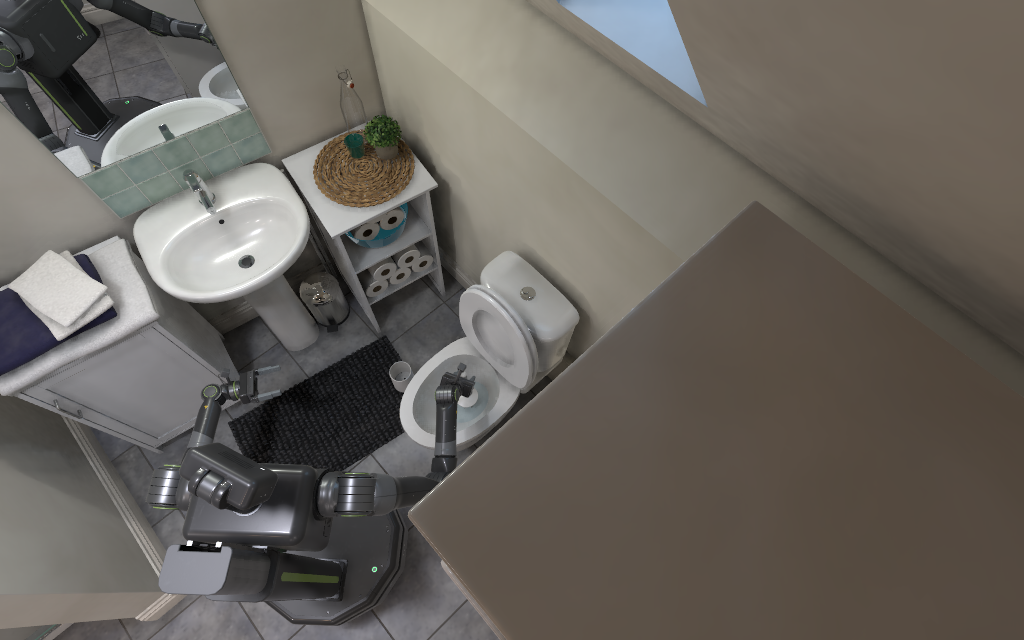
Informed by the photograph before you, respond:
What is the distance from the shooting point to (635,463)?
646 mm

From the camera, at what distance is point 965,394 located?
698mm

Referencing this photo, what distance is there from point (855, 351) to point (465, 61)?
1274 millimetres

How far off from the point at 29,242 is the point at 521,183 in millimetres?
1537

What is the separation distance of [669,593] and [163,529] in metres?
2.296

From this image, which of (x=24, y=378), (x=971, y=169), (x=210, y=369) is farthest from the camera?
(x=210, y=369)

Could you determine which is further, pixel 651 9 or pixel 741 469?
pixel 651 9

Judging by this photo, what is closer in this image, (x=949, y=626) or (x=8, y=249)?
(x=949, y=626)

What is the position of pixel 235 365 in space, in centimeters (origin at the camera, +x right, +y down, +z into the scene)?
(-126.0, 20.7, 249.3)

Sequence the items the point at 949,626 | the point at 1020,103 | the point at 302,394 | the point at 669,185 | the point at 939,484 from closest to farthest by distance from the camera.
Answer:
the point at 1020,103
the point at 949,626
the point at 939,484
the point at 669,185
the point at 302,394

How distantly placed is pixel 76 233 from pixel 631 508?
1981mm

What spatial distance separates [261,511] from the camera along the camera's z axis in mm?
1305

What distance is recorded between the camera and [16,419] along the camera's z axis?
1925mm

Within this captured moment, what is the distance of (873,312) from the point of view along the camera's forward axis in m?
0.746

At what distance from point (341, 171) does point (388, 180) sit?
0.175 m

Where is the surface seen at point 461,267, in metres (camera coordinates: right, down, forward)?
(-0.241, -0.250, 2.607)

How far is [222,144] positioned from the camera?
1.815m

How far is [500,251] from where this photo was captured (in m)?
2.128

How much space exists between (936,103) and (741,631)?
52.4 cm

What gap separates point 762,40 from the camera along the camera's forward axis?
559 mm

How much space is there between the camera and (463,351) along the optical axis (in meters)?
2.130

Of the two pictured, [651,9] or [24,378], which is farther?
[24,378]

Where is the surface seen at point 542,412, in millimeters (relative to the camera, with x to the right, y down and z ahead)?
(37, 113, 669)
